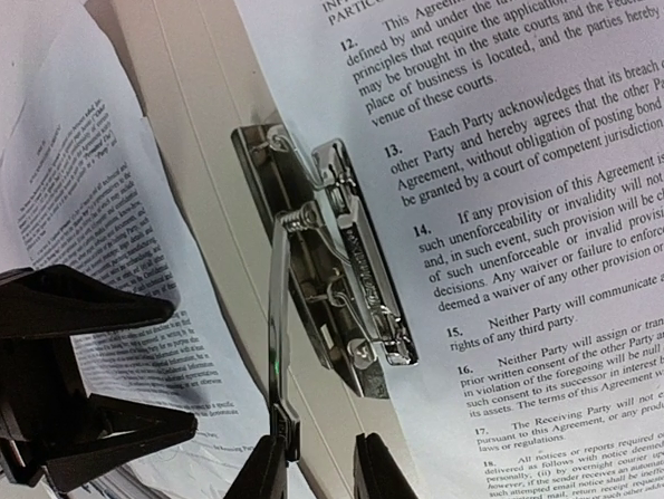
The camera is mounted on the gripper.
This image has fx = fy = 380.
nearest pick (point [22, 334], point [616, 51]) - Point [616, 51]
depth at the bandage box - Not found
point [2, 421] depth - 115 mm
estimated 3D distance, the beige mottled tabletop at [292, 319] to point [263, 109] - Can't see any beige mottled tabletop
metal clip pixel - [338, 249]
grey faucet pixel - No grey faucet in this image
